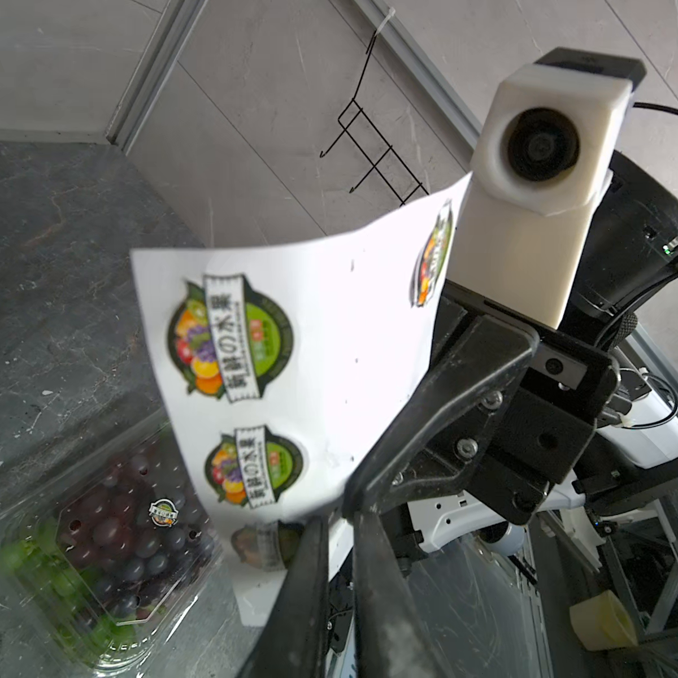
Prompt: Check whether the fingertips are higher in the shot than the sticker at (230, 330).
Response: No.

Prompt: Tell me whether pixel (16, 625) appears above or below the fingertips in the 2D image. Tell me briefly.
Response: Pixel (16, 625) appears below the fingertips in the 2D image.

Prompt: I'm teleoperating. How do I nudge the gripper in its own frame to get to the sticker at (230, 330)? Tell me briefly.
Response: That's 1.7 centimeters left, 6.2 centimeters up and 1.2 centimeters back.

